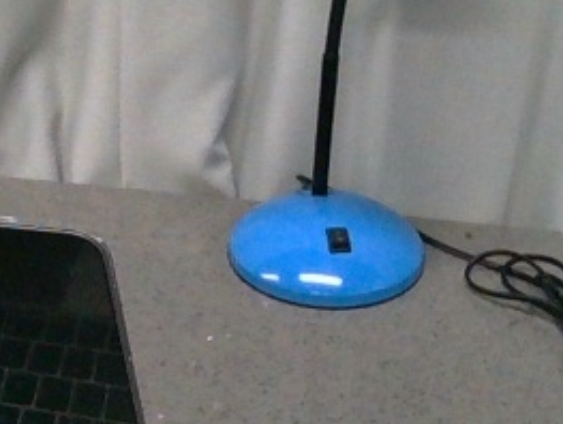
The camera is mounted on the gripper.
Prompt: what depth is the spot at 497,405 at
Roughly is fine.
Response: around 50 centimetres

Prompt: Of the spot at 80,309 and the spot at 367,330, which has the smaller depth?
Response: the spot at 80,309

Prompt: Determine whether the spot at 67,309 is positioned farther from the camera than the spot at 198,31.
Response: no

